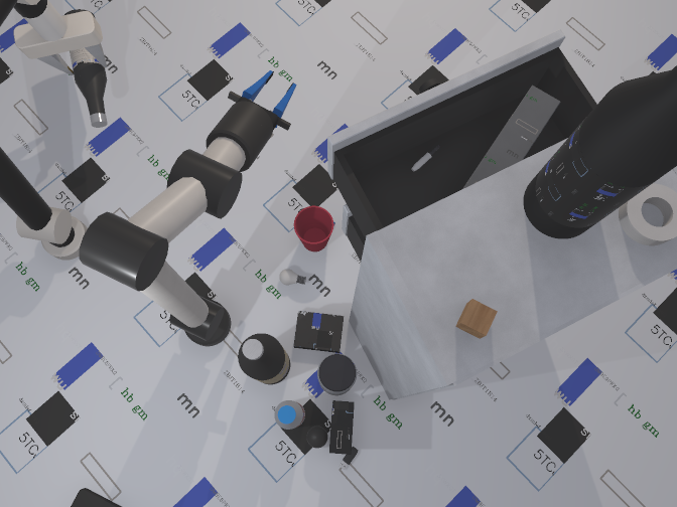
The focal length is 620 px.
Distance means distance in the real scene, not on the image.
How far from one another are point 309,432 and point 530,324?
2.076 ft

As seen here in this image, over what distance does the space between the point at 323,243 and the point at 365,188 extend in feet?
1.406

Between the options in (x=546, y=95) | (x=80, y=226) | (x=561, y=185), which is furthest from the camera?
(x=80, y=226)

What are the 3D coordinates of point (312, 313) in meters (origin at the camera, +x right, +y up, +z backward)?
(-0.050, -0.117, -1.202)

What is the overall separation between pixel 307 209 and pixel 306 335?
24.2 centimetres

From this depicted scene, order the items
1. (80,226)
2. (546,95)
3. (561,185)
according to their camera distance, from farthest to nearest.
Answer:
(80,226)
(546,95)
(561,185)

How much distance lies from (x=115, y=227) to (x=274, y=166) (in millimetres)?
654

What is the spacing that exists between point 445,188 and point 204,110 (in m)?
0.741

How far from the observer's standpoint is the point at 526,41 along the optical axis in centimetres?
139.1

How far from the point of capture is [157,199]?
0.736 m

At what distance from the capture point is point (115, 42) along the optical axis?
137.7 centimetres

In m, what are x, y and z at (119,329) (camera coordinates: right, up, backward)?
(-0.434, -0.150, -1.215)

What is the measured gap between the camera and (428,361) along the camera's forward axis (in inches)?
25.06

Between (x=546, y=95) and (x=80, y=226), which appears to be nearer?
(x=546, y=95)

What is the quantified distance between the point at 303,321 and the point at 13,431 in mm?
588

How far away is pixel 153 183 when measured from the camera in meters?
1.293

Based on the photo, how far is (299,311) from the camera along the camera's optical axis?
1203mm

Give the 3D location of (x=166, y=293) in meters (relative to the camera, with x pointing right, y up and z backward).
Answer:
(-0.232, -0.054, -0.831)

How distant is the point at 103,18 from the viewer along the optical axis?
1.392m

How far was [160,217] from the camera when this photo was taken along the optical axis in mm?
718

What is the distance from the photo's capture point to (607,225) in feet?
2.119
